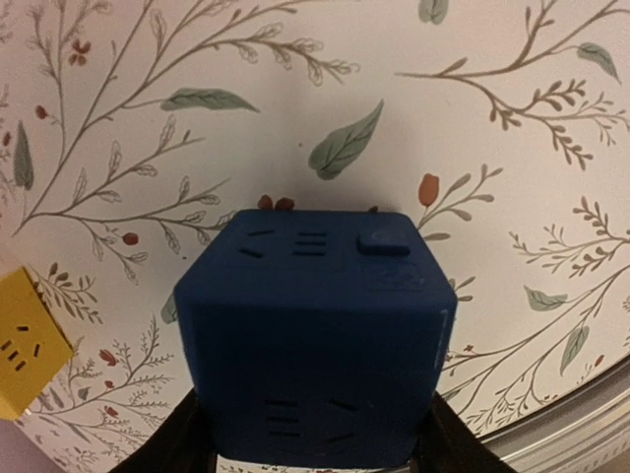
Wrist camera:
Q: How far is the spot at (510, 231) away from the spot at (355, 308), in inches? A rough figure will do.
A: 3in
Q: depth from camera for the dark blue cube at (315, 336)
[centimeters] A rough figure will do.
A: 6cm
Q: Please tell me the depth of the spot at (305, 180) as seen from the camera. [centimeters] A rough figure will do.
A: 11cm
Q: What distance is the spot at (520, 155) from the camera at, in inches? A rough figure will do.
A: 4in
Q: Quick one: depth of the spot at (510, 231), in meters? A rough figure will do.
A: 0.11m
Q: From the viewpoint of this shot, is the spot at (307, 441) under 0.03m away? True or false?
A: false
